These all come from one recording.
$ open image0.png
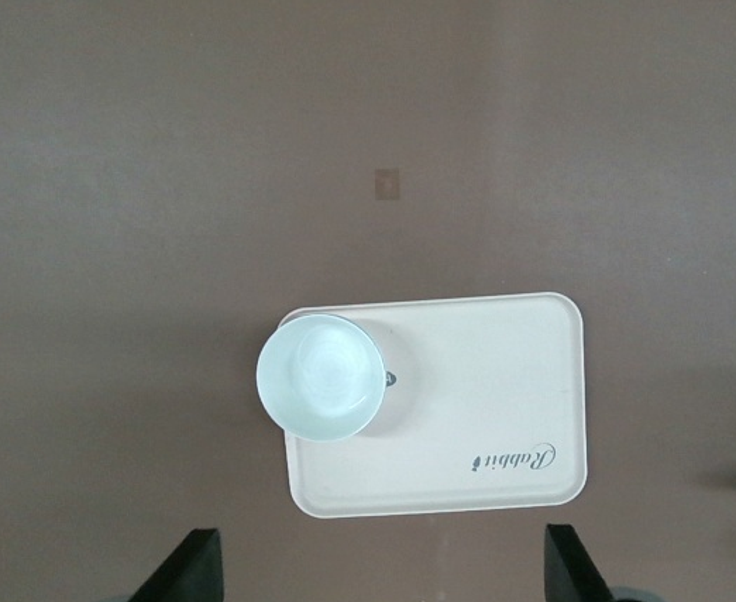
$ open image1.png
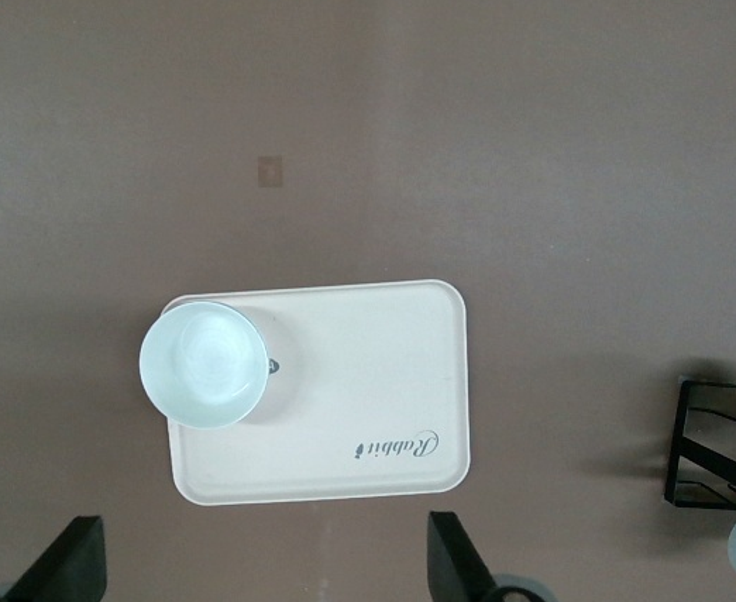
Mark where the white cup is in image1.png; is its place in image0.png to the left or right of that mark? Right
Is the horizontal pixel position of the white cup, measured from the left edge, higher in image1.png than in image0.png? No
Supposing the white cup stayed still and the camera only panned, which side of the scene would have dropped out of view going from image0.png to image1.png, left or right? Left
